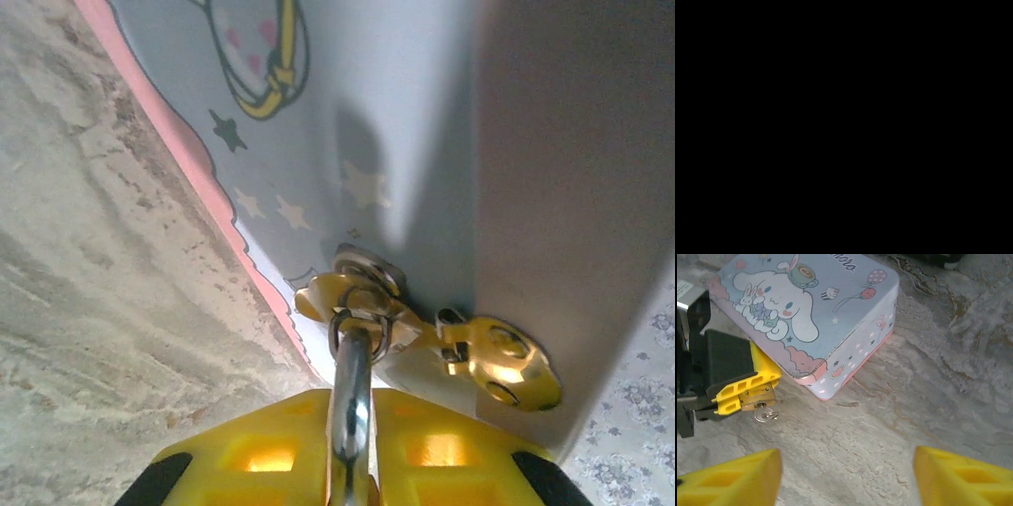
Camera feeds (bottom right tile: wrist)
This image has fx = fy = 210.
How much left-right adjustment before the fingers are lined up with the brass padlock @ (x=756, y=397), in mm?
81 mm left, approximately.

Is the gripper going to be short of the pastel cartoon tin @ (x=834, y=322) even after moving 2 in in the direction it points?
Yes

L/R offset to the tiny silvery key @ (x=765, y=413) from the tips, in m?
0.093 m left, approximately.

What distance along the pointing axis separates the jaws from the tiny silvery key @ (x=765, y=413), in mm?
About 127 mm.

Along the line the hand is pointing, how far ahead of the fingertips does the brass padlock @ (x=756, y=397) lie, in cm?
9.1 cm in the pointing direction.

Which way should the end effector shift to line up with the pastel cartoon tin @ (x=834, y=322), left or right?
left

